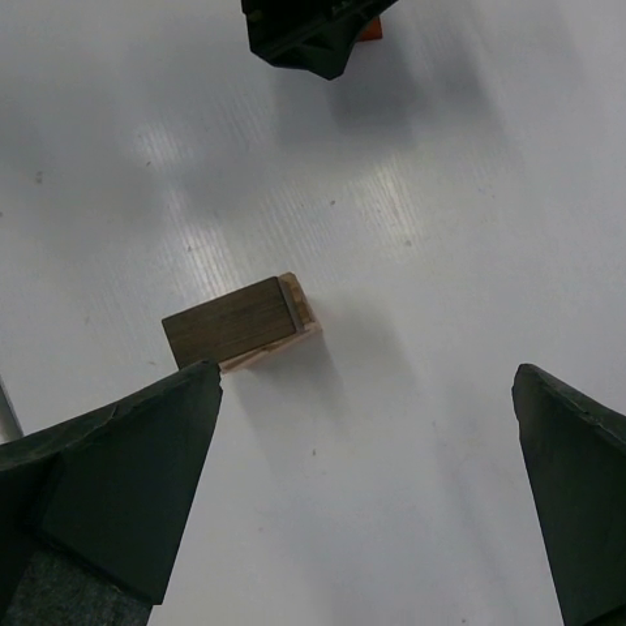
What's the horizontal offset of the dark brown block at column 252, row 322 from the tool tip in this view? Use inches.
Estimate: 2.3 in to the left.
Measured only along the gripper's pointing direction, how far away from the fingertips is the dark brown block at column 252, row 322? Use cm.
Approx. 6.9 cm.
